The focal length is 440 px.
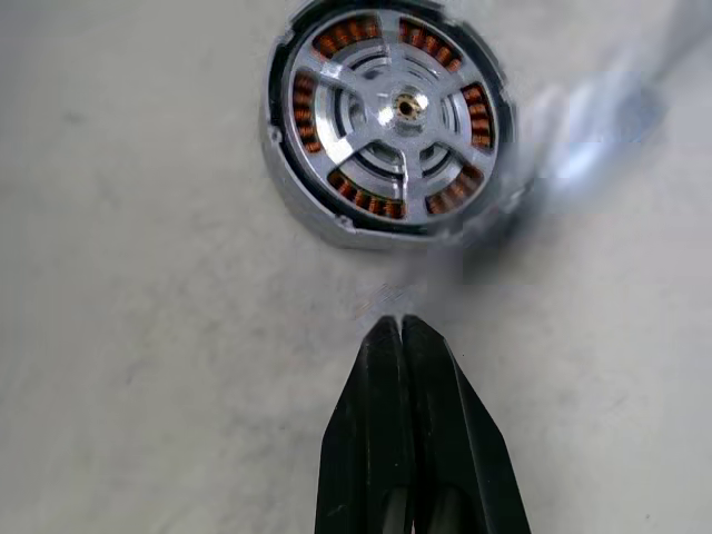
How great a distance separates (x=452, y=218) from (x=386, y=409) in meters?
0.086

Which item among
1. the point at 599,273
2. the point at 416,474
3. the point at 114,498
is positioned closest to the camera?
the point at 416,474

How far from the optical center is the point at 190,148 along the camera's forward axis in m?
0.146

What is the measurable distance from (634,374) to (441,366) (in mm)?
135

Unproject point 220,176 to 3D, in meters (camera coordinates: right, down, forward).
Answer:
(-0.043, -0.030, 0.146)

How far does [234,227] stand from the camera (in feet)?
0.466

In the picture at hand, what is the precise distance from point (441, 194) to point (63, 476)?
5.46 inches

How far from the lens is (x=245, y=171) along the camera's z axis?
149mm

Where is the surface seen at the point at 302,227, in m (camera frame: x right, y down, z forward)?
(-0.016, -0.013, 0.148)

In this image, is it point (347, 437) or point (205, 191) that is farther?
point (205, 191)

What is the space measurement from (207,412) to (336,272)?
58 mm

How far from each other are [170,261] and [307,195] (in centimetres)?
4.7

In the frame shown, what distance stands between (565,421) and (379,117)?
126 millimetres

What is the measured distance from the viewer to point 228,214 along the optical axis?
14.3cm

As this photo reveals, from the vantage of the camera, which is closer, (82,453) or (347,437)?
(347,437)

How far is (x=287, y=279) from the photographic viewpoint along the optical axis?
14.3 cm

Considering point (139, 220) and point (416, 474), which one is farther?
point (139, 220)

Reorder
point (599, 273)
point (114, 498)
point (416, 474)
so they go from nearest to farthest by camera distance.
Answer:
1. point (416, 474)
2. point (114, 498)
3. point (599, 273)

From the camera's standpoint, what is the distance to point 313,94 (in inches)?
5.60

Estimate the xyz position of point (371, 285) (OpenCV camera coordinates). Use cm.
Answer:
(0.7, 0.6, 13.9)

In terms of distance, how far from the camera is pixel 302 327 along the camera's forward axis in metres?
0.142

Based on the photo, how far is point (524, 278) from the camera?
15.8 centimetres

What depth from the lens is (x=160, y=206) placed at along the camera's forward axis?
13.9 centimetres
